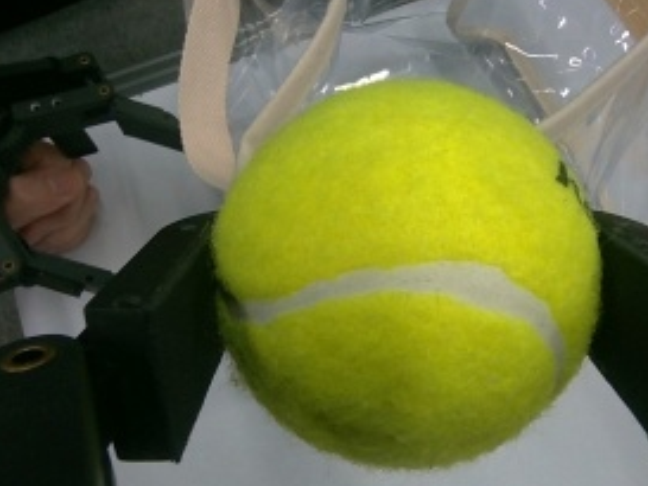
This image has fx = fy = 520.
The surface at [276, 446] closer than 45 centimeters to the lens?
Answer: yes
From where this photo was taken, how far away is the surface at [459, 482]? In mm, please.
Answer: roughly 300 millimeters
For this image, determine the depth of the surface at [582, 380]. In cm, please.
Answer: roughly 31.4 centimeters
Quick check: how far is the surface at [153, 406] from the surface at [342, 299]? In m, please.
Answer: roughly 0.031 meters
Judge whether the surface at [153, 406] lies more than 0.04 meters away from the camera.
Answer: yes
